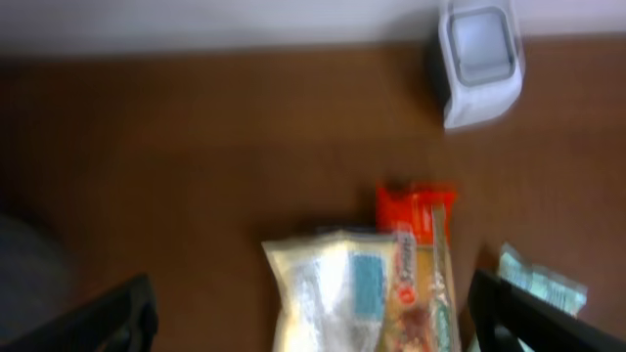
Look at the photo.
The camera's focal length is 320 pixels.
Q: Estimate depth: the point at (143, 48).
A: 45.4 cm
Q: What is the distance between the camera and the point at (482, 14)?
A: 36.9 cm
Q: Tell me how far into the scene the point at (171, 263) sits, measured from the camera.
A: 36.9 cm
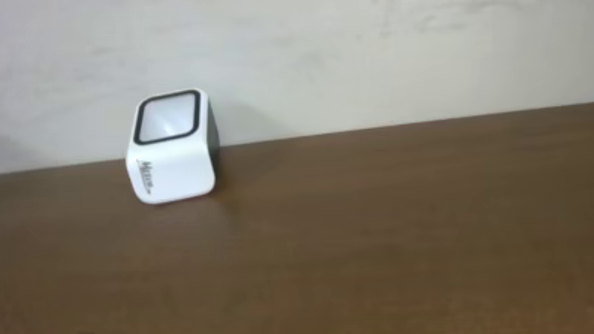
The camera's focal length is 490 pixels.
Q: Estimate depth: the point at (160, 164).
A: 53.8 cm
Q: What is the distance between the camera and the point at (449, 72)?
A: 58.5 cm
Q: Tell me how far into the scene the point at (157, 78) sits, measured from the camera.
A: 64.9 cm
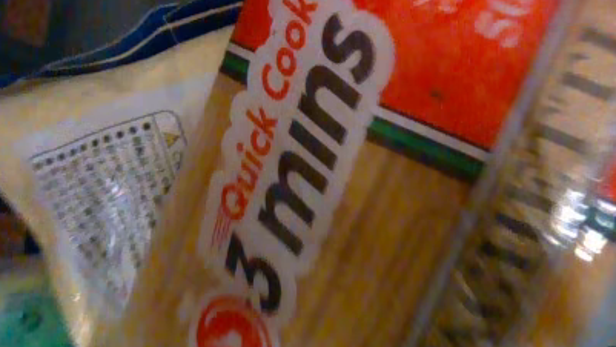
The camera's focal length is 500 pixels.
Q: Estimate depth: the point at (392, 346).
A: 8.0 cm
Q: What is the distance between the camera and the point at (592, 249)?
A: 7.2 cm
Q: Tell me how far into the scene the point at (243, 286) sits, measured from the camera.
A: 8.9 cm
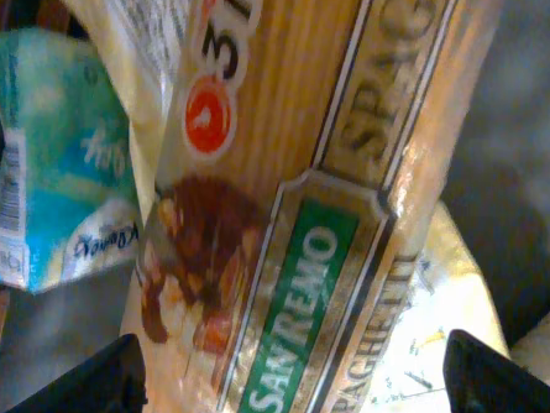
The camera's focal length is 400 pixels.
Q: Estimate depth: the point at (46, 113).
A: 11.4 cm
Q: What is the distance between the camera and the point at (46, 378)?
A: 18.3 cm
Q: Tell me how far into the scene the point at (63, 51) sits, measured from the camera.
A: 11.4 cm
